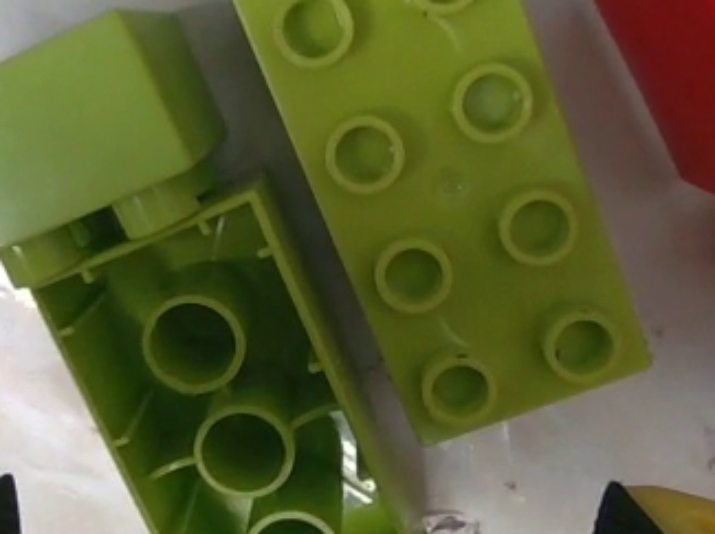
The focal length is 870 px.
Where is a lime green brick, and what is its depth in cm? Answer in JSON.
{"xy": [397, 51], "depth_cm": 10.3}
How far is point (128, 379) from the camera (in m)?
0.120
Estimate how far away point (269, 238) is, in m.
0.102
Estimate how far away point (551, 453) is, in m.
0.133
